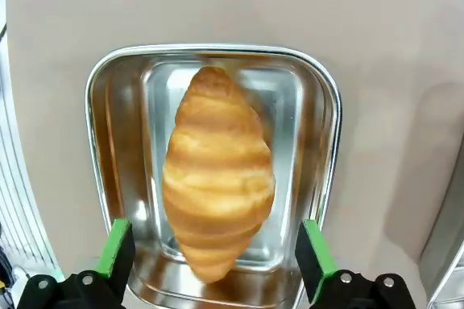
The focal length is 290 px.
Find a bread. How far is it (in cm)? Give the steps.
Pixel: (217, 185)
Edges: (163, 174), (272, 174)
Size in pixels = 272 - 163 = 109 px
Real size ≈ 6.3 cm
Distance from the camera = focal length * real size / size in pixels = 290 * 6.3 / 109 = 16.8 cm
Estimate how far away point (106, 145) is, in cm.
16.2
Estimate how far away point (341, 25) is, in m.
0.156
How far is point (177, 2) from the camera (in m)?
0.171
